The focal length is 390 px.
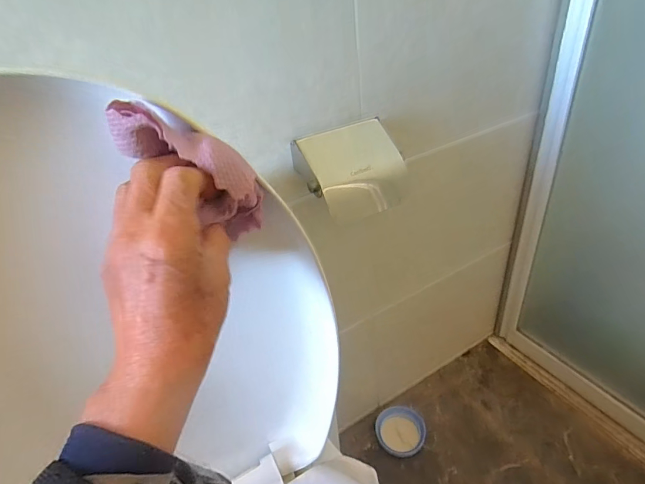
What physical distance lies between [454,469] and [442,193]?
0.569m

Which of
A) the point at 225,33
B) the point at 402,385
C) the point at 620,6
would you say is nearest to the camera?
the point at 225,33

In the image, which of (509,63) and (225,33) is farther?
(509,63)

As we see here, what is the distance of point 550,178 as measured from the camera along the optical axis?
750 millimetres

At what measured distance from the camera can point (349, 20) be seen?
0.466 metres

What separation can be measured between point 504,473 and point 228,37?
0.904 m

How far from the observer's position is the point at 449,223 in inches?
30.20

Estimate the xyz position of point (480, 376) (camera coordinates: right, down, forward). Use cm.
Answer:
(39.3, 33.5, 96.1)

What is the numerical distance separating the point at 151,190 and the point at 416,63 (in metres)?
0.440

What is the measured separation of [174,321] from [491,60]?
62.2 cm

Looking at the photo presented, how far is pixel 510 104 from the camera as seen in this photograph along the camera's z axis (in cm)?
68.4

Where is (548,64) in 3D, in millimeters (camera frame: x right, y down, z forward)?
(383, -302, 658)

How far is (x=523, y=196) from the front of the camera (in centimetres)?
80.3

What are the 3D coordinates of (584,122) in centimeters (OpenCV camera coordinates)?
(48.9, -22.3, 72.4)

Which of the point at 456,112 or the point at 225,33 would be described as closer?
the point at 225,33

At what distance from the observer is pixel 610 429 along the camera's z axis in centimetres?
82.9

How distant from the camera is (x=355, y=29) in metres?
0.474

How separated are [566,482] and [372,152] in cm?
76.3

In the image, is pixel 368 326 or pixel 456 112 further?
pixel 368 326

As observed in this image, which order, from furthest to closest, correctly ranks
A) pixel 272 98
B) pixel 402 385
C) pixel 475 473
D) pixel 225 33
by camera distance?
pixel 402 385 → pixel 475 473 → pixel 272 98 → pixel 225 33

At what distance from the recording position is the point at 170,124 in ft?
0.822

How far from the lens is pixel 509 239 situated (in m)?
0.865

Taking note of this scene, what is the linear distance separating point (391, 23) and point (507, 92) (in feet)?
0.967
